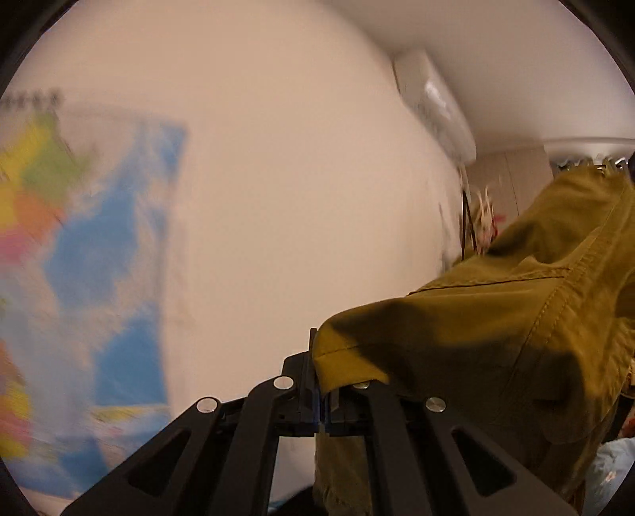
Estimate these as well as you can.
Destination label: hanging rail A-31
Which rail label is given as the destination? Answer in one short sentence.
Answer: The destination is hanging rail A-31.
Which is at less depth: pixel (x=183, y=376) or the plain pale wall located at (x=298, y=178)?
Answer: pixel (x=183, y=376)
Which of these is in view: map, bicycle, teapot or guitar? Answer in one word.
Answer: Map
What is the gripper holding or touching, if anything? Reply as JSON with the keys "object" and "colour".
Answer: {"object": "cloth garment", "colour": "olive-brown"}
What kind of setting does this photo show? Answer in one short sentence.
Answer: It shows an indoor room with a pale wall.
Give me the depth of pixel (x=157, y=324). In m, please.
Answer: 0.26
